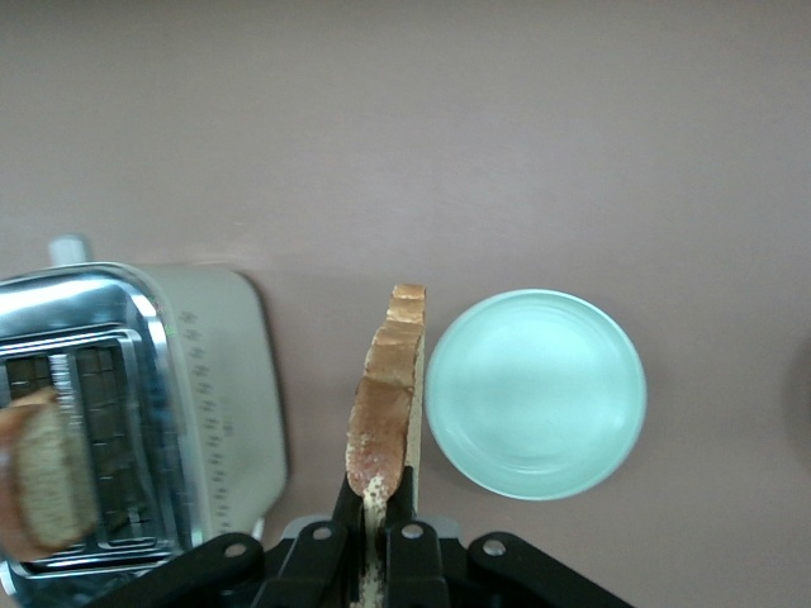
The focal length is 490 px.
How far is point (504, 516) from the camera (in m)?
0.486
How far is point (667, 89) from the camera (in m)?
0.443
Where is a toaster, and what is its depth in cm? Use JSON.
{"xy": [156, 354], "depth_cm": 32.0}
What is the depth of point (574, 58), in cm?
44.9
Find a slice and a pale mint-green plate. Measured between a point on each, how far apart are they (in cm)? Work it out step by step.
Slice: pixel (46, 516), depth ≈ 30.4 cm
Pale mint-green plate: pixel (536, 379), depth ≈ 46.8 cm
Gap in the image plane ≈ 35.3 cm
Depth gap = 46.8 - 30.4 = 16.4 cm
Straight-line distance = sqrt(gap in the image plane^2 + depth gap^2) = sqrt(35.3^2 + 16.4^2) = 38.9 cm
